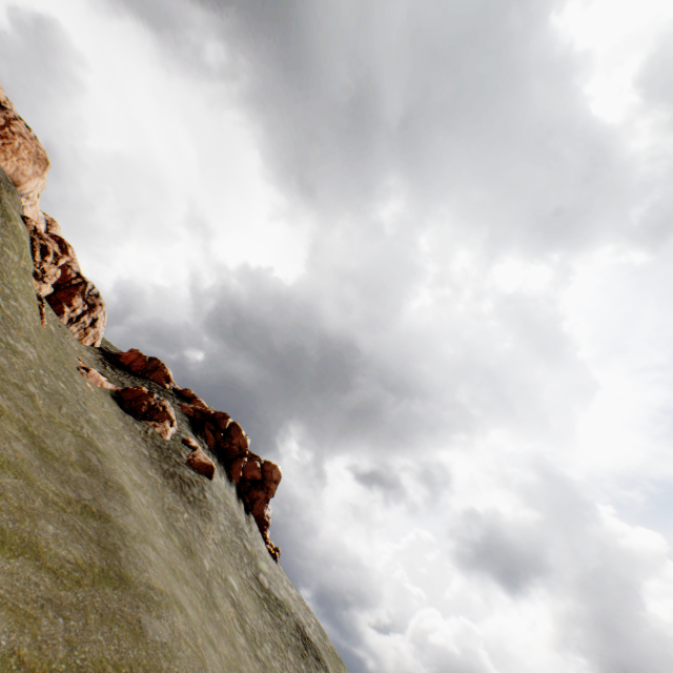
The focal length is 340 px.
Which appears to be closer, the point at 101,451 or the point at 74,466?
the point at 74,466

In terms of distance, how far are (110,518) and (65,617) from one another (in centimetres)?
569

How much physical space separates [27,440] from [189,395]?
1317 inches

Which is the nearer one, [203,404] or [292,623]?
[292,623]

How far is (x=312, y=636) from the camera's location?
26.0 meters

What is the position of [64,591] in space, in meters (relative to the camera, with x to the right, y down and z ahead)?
(-6.42, 6.02, 7.95)

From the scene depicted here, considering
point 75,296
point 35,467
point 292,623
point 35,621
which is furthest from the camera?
point 75,296

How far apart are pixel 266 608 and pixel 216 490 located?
9.95 meters

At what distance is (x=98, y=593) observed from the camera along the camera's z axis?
8.70m

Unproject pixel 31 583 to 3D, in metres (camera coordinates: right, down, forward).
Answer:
(-6.74, 5.44, 7.42)

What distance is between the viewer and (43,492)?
10.5 metres

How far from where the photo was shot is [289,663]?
2086 centimetres

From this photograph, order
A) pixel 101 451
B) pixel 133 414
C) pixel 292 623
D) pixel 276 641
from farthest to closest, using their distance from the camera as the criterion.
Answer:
pixel 133 414
pixel 292 623
pixel 276 641
pixel 101 451

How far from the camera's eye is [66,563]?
8.73 m

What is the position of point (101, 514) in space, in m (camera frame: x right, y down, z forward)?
(-8.52, 6.46, 12.20)

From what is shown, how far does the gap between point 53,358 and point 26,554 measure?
18.8 meters

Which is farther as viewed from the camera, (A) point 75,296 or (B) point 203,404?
(B) point 203,404

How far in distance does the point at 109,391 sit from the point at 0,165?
23705 millimetres

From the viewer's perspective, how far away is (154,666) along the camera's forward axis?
8227mm

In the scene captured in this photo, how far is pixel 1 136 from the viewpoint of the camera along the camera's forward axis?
104ft

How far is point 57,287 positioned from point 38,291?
969 centimetres

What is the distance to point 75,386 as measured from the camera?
2230 cm

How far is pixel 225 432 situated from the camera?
42531 millimetres
